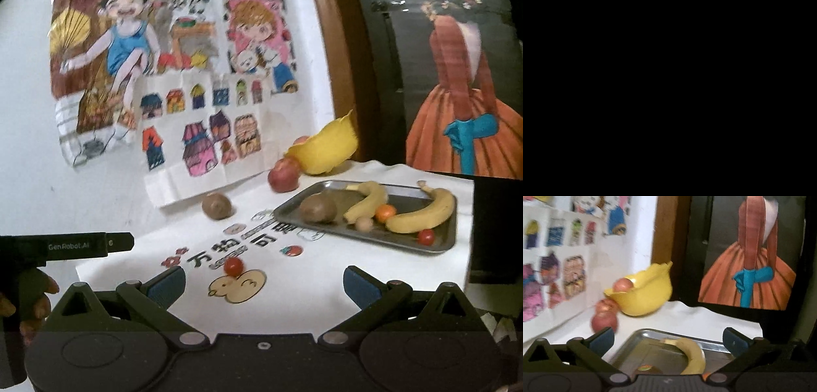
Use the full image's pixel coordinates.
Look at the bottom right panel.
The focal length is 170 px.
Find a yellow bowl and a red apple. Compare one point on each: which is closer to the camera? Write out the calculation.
Yellow bowl: pixel (644, 298), depth ≈ 43.6 cm
Red apple: pixel (623, 285), depth ≈ 49.6 cm
Comparison: 43.6 < 49.6
Answer: yellow bowl
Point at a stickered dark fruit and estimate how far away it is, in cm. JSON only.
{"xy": [646, 369], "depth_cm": 24.3}
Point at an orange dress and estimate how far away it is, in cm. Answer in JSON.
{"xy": [747, 231], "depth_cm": 76.9}
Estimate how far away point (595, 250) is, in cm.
42.9
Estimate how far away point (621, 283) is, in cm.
49.7
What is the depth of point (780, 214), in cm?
72.5
